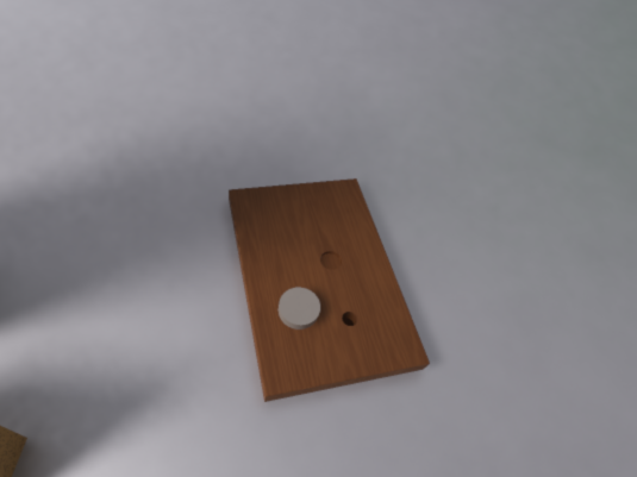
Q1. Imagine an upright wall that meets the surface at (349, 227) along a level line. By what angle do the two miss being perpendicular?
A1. About 0°.

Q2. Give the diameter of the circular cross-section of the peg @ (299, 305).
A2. About 1.0 inches.

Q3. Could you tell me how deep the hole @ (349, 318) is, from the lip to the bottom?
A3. About 0.4 inches.

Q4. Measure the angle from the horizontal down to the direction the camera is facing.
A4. About 53°.

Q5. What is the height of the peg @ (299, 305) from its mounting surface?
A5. About 0.3 inches.

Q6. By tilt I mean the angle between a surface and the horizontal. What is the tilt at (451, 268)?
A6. About 0°.

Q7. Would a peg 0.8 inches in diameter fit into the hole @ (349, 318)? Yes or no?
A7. No.

